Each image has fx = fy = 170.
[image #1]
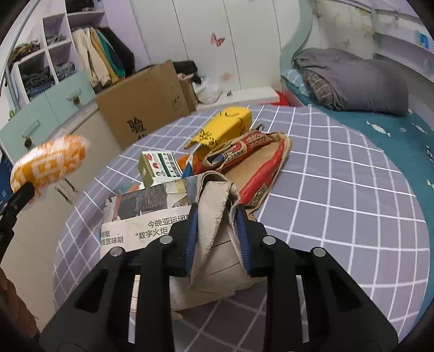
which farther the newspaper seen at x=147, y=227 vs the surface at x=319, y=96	The surface at x=319, y=96
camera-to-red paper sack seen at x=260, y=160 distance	167 mm
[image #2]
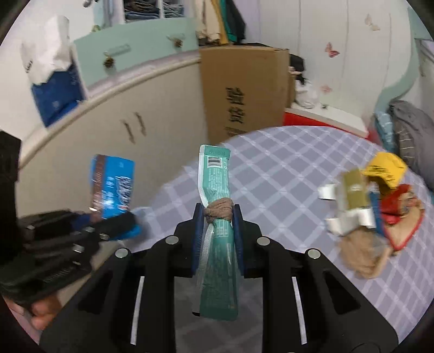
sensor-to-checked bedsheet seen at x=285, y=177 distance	213 mm
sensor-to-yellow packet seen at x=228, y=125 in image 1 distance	211 mm
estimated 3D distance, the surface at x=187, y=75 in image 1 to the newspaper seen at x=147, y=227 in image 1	1279 mm
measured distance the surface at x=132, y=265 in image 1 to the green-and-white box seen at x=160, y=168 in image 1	134 mm
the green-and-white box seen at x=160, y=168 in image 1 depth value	186 mm
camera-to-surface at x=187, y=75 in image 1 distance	1135 mm
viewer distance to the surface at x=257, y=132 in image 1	183 mm
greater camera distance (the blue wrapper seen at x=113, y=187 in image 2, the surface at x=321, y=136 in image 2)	The surface at x=321, y=136 in image 2
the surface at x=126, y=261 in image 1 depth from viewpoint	62 mm
